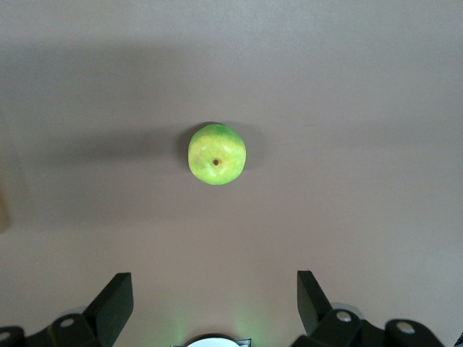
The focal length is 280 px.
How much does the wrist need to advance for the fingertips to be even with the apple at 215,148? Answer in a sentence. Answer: The forward distance from the fingertips along the approach axis to the apple at 215,148 is 198 mm.
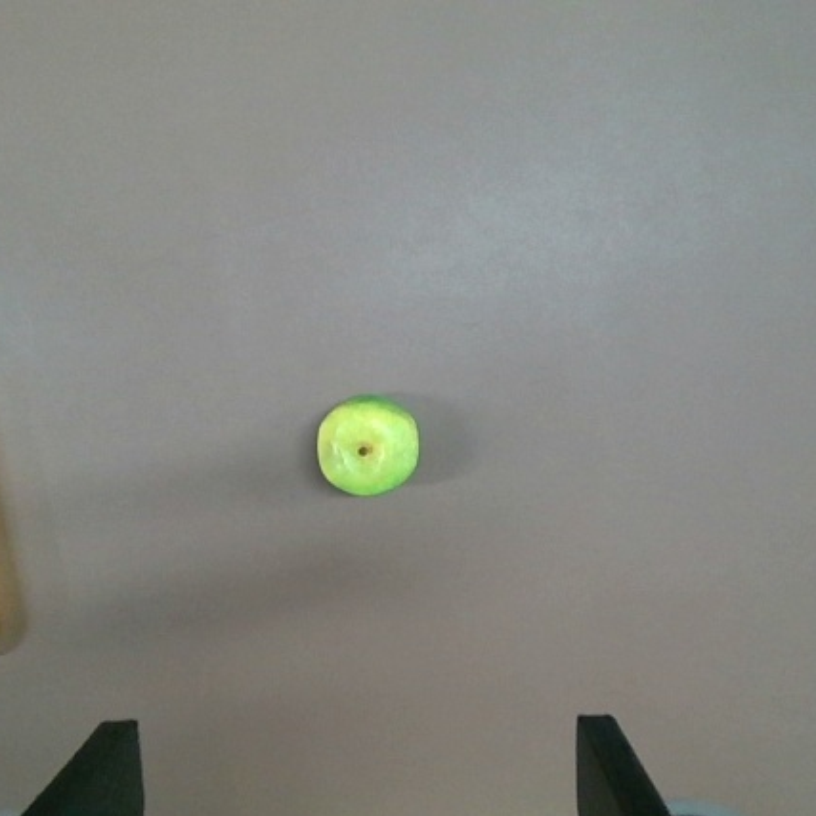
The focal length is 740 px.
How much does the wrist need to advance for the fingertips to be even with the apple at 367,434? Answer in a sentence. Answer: The forward distance from the fingertips along the approach axis to the apple at 367,434 is 392 mm.
